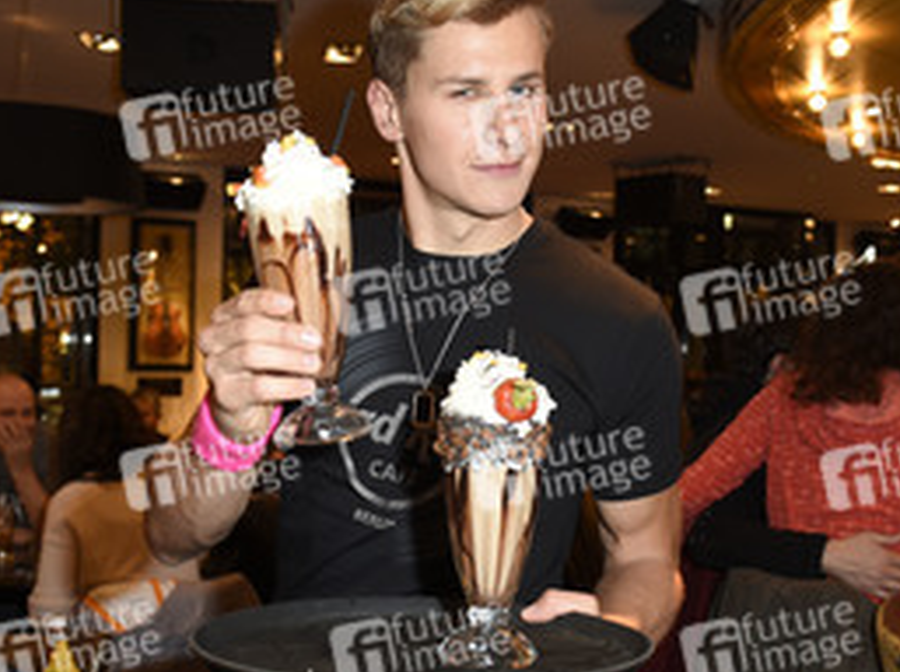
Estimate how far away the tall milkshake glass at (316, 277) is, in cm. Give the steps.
Edges: (289, 130), (312, 445)
True size ≈ 24.2 cm
Size in the image = √((312 − 289)² + (445 − 130)²) = 316 px
Focal length ≈ 1230 px
Distance from the camera = focal length × true size ÷ size in the image = 1230 × 24.2 ÷ 316 = 94.2 cm
